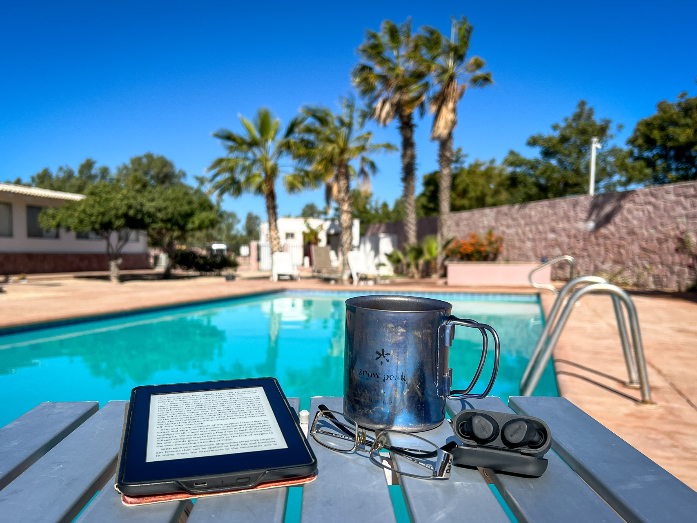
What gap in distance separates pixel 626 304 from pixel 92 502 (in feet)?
10.4

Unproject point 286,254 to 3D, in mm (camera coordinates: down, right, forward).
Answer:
(-248, -2135, 15010)

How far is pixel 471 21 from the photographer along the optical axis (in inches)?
524

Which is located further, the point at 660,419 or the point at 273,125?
the point at 273,125

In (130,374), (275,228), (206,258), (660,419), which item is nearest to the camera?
(660,419)

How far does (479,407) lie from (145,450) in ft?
2.56

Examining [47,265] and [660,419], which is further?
[47,265]

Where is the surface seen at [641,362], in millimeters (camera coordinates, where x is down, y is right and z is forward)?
(666, 1932, 2977)

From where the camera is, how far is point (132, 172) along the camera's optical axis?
4343 cm

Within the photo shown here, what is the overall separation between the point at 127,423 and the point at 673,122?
3061cm

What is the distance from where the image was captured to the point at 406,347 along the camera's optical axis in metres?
0.83

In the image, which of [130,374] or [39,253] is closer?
[130,374]

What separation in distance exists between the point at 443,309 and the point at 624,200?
13343 mm

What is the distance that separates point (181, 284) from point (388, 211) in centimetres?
3435

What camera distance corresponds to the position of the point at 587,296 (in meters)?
10.1

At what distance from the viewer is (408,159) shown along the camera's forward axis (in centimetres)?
1528

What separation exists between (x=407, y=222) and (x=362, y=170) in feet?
8.05

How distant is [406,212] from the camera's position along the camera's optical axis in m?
15.9

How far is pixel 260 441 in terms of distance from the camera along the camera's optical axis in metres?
0.73

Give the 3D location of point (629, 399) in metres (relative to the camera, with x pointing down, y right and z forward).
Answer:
(0.95, 1.93, 3.10)

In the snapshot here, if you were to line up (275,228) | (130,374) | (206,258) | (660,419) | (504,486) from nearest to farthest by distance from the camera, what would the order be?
1. (504,486)
2. (660,419)
3. (130,374)
4. (275,228)
5. (206,258)

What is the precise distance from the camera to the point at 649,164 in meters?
26.9

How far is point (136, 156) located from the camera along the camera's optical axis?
45.7m
